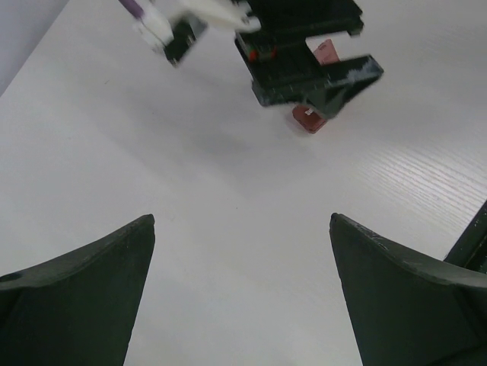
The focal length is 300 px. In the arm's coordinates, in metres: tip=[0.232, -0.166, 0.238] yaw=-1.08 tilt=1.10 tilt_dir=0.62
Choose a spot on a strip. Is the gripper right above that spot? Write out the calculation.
Strip: at (312, 120)
Where the gripper would land: (291, 235)
Gap right in the image ≈ 0.032 m
Gap up in the image ≈ 0.135 m
Image right, in the arm's axes = (cos(yaw), sin(yaw)) = (cos(-1.08), sin(-1.08)) = (0.471, -0.882)
Image up, in the arm's axes = (-sin(yaw), cos(yaw)) = (0.882, 0.471)
Move = gap right × image right + gap up × image up = 0.032 × (0.471, -0.882) + 0.135 × (0.882, 0.471) = (0.134, 0.035) m
New position = tip + move = (0.232, -0.166) + (0.134, 0.035) = (0.366, -0.131) m
Length of the move = √(0.134² + 0.035²) = 0.138 m
Lined up (within 0.02 m)? 0.138 ≥ 0.02, so no
